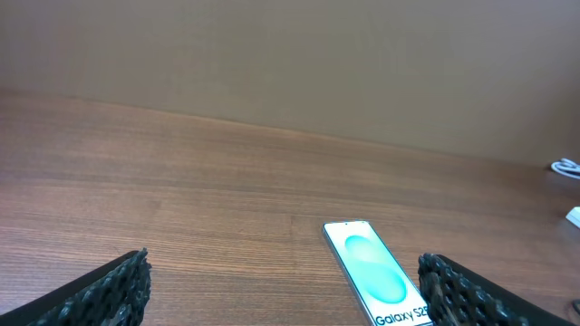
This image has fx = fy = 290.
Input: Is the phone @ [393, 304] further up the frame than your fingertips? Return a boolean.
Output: False.
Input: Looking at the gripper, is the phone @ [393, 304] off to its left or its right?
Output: Right.
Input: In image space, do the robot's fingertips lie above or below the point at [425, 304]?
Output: Above.
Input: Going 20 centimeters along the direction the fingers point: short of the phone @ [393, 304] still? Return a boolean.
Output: False
